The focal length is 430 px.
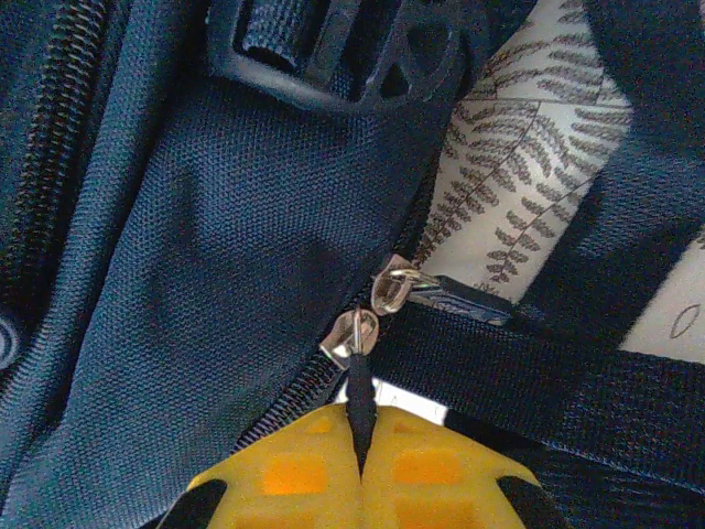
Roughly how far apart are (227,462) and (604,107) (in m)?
0.121

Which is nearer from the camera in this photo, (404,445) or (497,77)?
(404,445)

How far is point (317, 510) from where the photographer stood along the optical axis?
0.185 ft

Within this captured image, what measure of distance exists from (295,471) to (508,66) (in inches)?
4.56

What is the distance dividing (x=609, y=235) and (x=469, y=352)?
48 millimetres

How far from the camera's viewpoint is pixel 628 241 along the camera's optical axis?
0.361 ft

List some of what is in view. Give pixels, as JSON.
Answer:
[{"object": "black buckle", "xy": [342, 50]}, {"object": "silver slider", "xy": [350, 331]}]

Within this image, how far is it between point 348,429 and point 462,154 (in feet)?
0.275

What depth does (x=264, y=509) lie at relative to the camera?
0.188ft

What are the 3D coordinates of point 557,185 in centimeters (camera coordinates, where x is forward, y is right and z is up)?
(11.6, 5.5, 2.1)

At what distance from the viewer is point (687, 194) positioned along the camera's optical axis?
0.104 m

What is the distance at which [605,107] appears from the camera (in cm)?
11.2

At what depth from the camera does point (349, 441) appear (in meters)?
0.074

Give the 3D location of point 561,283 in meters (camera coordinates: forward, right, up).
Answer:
(0.116, 0.056, -0.005)

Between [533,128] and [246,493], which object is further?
[533,128]

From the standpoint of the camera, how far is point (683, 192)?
10.4 cm

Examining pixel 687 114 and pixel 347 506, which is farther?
pixel 687 114

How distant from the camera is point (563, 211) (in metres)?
0.117
